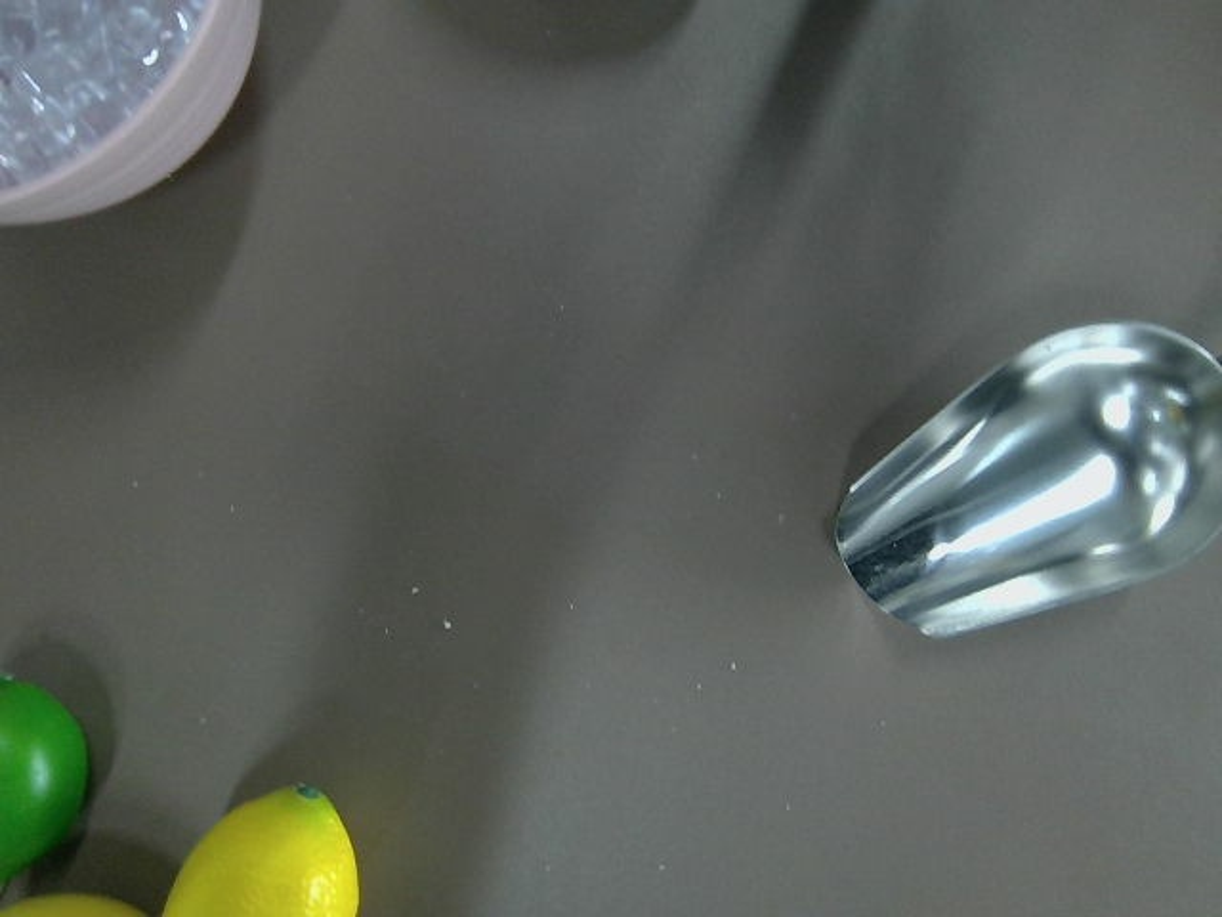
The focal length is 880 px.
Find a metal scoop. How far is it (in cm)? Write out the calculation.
Location: (1062, 482)
Edge pixels: (1003, 365), (1070, 600)
Size in pixels = sqrt((1070 - 1003)**2 + (600 - 365)**2) = 244 px
True size ~ 9.4 cm
Depth = focal length * true size / size in pixels = 880 * 9.4 / 244 = 33.9 cm
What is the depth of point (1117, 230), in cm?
36.6
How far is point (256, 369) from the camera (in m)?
0.367
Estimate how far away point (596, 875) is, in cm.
36.3
